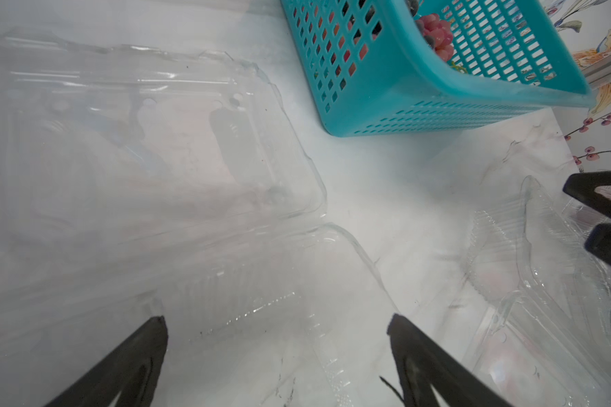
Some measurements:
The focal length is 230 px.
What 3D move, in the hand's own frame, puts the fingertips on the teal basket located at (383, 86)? 62 millimetres to the right; 83 millimetres up; 89 millimetres forward
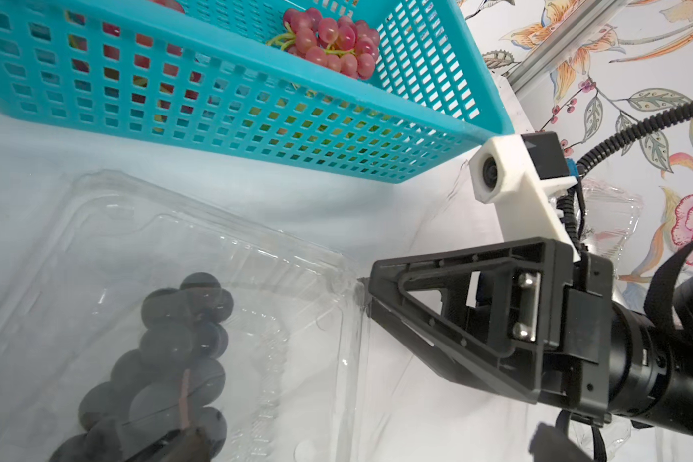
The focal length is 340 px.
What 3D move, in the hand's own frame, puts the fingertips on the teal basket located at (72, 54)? 121 millimetres to the left; 96 millimetres up; 93 millimetres forward
